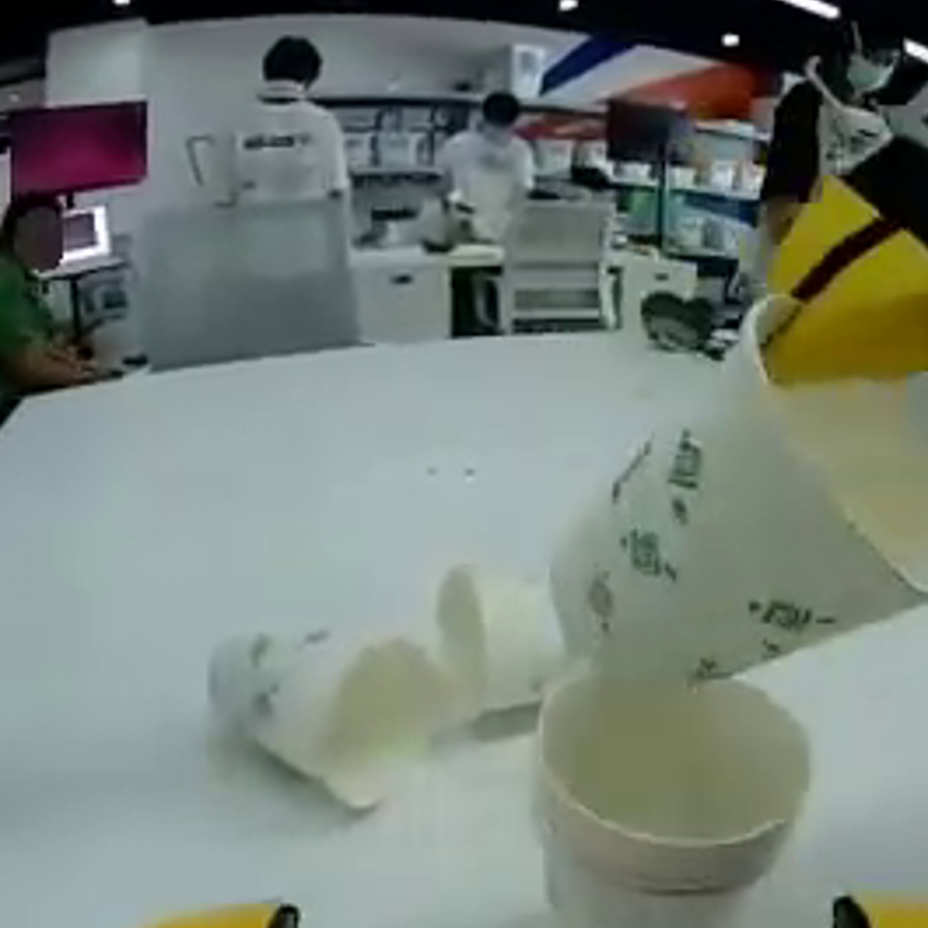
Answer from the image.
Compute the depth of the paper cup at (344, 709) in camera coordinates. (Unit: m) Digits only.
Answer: 0.280
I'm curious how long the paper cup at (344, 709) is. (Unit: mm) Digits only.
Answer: 92
